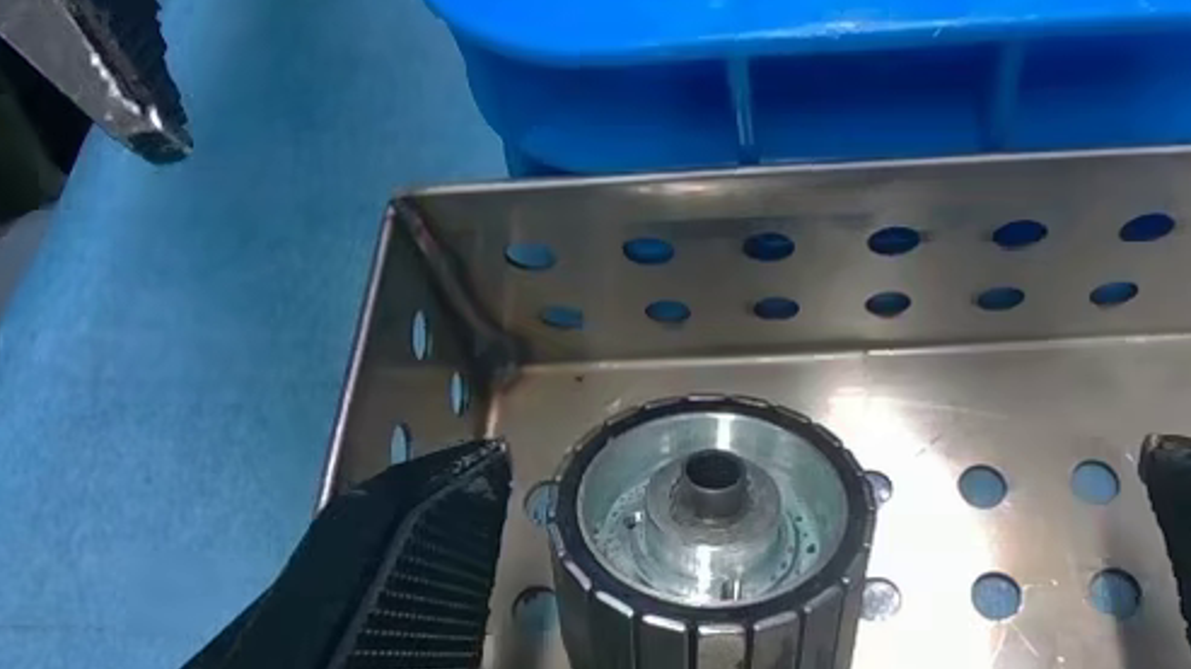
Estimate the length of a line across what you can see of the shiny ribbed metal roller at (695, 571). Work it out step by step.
Actual size ≈ 3.2 cm
Edges: (554, 571), (863, 571)
Apparent size = 863 - 554 = 309 px
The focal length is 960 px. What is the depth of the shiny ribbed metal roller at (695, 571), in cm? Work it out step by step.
Distance = focal length · actual size / apparent size = 960 · 3.2 / 309 = 9.9 cm
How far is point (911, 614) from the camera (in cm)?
11.8
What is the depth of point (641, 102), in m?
0.111
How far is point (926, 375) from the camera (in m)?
0.135
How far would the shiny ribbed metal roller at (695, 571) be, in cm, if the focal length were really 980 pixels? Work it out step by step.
Distance = focal length · actual size / apparent size = 980 · 3.2 / 309 = 10.1 cm
